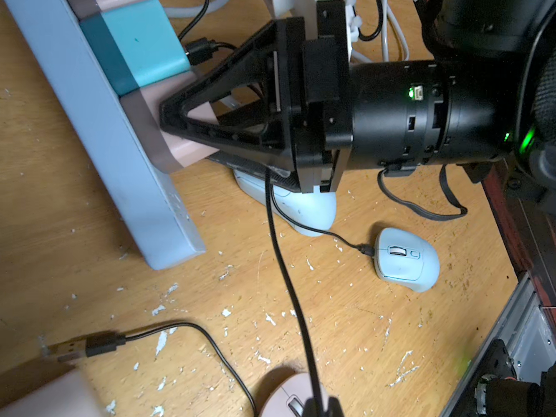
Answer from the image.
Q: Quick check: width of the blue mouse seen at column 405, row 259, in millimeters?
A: 57 mm
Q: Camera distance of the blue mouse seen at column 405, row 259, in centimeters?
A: 30.9 cm
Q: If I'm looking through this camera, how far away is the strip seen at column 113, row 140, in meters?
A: 0.153 m
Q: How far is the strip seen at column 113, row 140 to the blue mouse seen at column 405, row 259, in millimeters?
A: 269 mm
